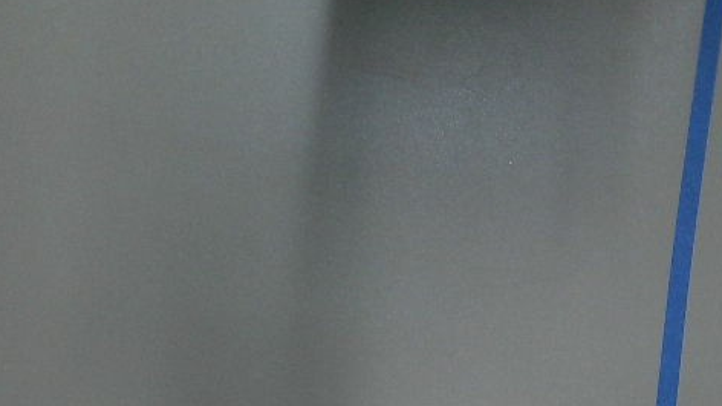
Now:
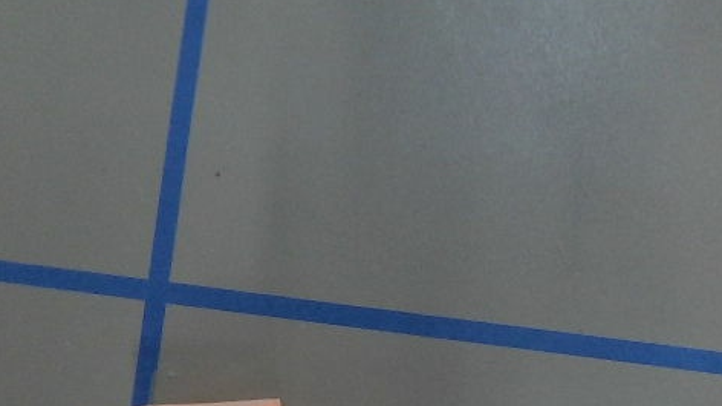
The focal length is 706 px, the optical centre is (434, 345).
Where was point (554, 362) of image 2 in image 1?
out of view
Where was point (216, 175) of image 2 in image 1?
out of view
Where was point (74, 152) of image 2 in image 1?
out of view
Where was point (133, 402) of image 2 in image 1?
out of view
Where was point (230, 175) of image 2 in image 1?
out of view
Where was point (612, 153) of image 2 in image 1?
out of view
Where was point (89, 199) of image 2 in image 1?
out of view
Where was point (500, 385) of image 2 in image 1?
out of view
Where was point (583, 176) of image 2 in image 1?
out of view
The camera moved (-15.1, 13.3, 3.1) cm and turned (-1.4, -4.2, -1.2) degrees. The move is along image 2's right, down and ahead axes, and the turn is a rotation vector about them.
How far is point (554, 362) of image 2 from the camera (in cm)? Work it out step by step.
In image 1: out of view, so can't triangulate
Depth ≈ 31.7 cm
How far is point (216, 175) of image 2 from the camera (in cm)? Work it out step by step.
In image 1: out of view, so can't triangulate
Depth ≈ 32.3 cm
